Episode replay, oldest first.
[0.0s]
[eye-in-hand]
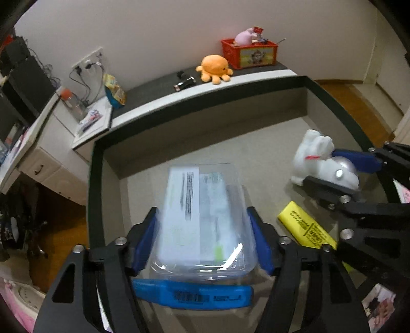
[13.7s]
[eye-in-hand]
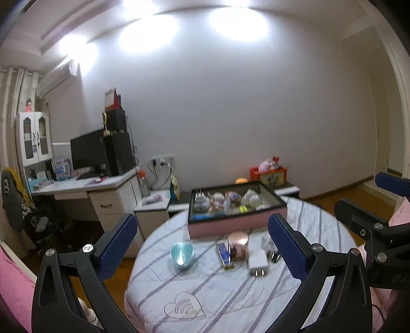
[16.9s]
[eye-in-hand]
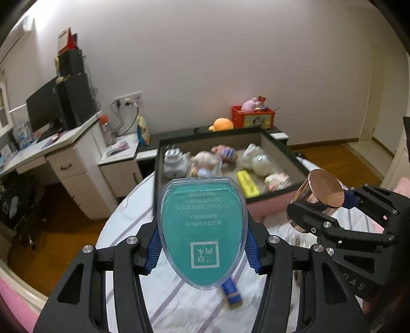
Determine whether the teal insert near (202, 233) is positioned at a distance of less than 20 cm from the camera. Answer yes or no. Yes.
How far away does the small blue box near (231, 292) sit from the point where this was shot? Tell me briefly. Looks like 14.6 cm.
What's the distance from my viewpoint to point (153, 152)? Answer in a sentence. It's 106.2 cm away.
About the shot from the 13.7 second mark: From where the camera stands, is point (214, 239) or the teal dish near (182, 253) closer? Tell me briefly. The teal dish near (182, 253), by the look of it.
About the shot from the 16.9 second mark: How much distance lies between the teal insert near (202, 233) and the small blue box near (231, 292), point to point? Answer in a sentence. They're about 13.6 cm apart.
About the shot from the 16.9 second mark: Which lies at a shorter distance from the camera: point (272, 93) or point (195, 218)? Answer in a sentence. That's point (195, 218).
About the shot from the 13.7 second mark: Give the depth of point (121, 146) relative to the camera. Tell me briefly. Looks like 124.4 cm.
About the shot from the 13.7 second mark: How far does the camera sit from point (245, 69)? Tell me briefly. Roughly 133.0 cm.
